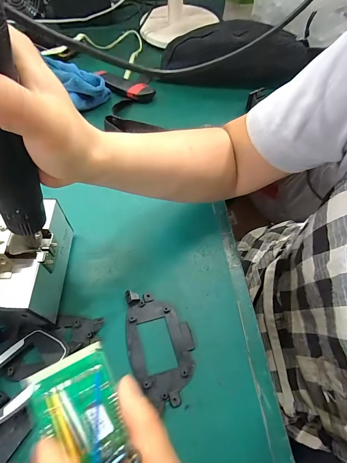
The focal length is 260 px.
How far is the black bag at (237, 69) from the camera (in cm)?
52.0
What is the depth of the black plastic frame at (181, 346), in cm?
29.1
